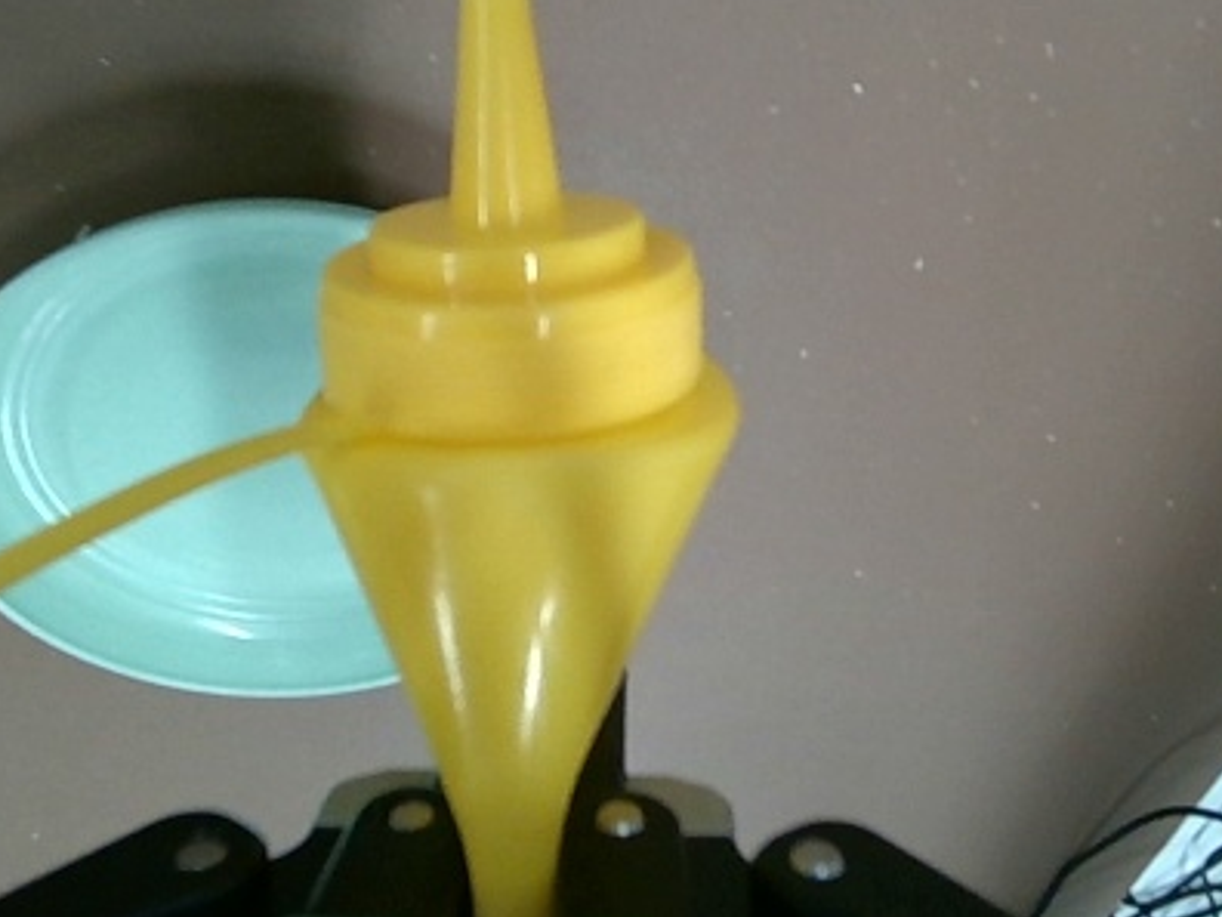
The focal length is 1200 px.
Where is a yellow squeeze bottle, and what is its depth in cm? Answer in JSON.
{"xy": [532, 412], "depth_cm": 11.2}
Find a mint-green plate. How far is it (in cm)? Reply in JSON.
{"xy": [152, 344], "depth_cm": 33.1}
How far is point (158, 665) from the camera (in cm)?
39.1
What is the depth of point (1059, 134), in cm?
35.2
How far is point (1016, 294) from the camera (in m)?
0.388
